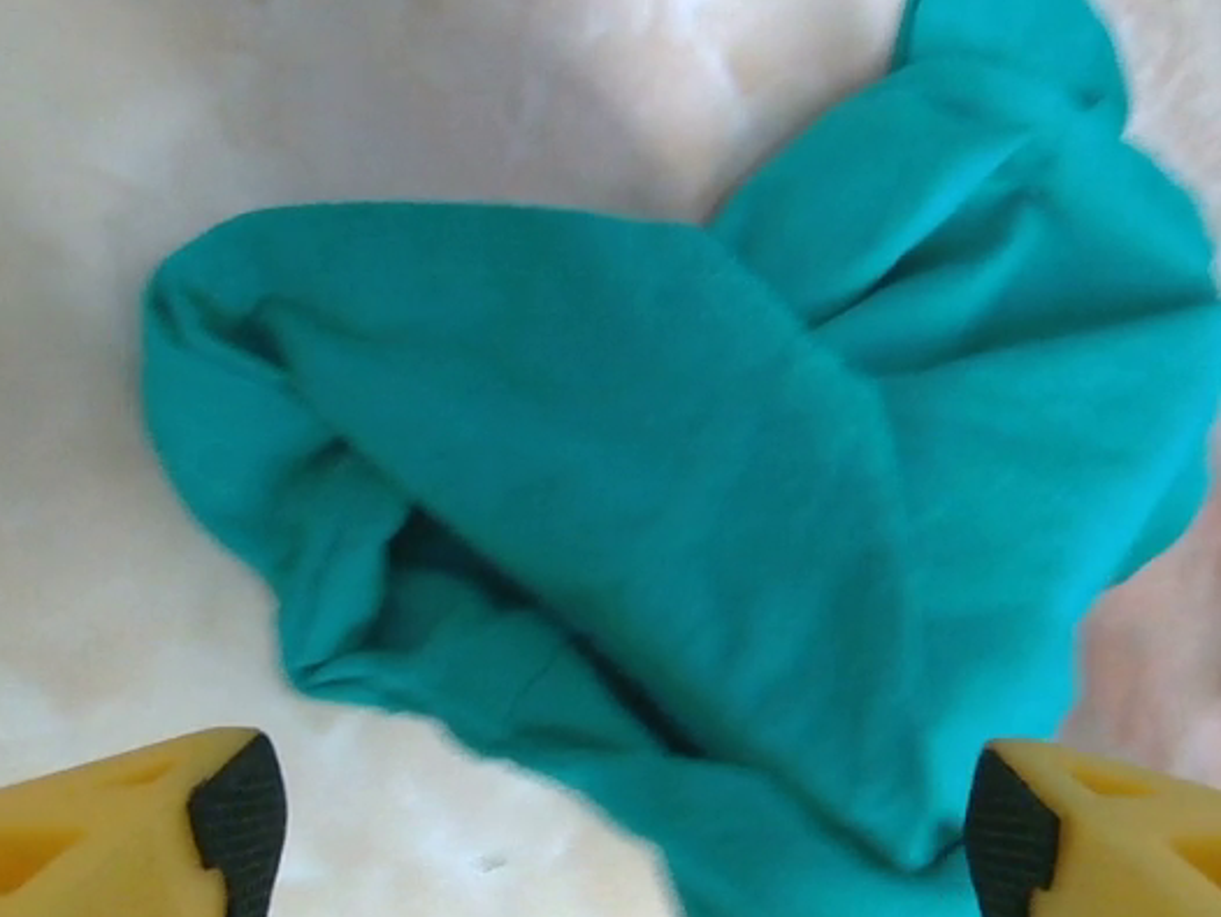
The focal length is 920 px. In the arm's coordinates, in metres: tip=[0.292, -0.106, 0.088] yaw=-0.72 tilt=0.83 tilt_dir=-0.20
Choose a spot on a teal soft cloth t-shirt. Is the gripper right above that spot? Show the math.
Teal soft cloth t-shirt: at (588, 484)
Where the gripper would land: (380, 663)
Error right in the image: about 0.022 m
Error up in the image: about 0.026 m
Image right, in the arm's axes = (cos(yaw), sin(yaw)) = (cos(-0.72), sin(-0.72)) = (0.752, -0.659)
Image up, in the arm's axes = (-sin(yaw), cos(yaw)) = (0.659, 0.752)
Move = error right * image right + error up * image up = 0.022 * (0.752, -0.659) + 0.026 * (0.659, 0.752) = (0.034, 0.005) m
Target = tip + move = (0.292, -0.106) + (0.034, 0.005) = (0.326, -0.101) m
Length of the move = sqrt(0.034^2 + 0.005^2) = 0.034 m
Lined up (within 0.02 m)? 0.034 >= 0.02, so no
